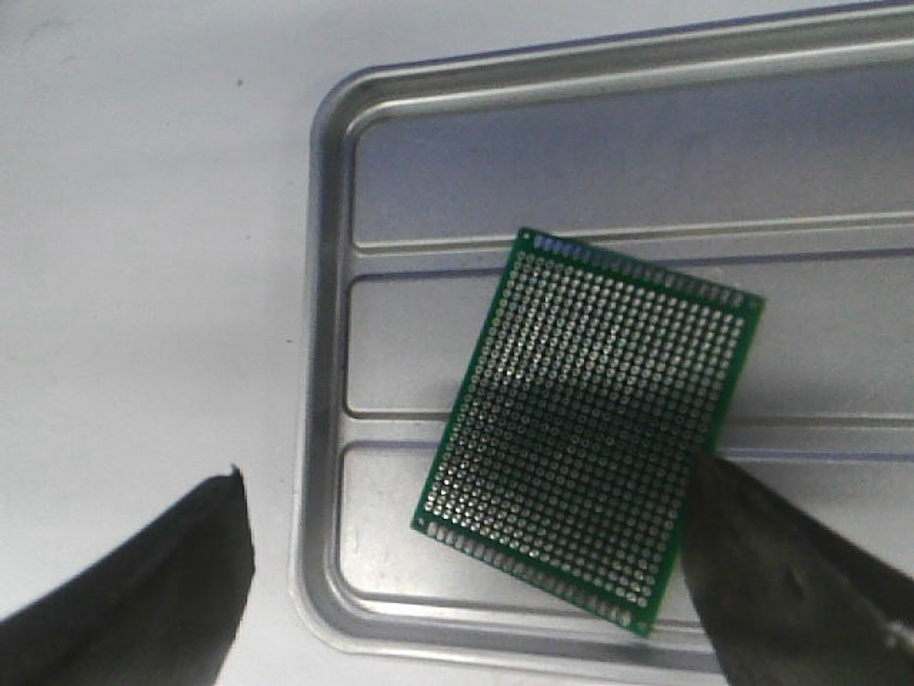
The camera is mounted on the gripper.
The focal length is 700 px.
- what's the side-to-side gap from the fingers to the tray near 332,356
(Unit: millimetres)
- left 36 mm
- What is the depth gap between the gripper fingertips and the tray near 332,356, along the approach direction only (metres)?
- 0.076 m
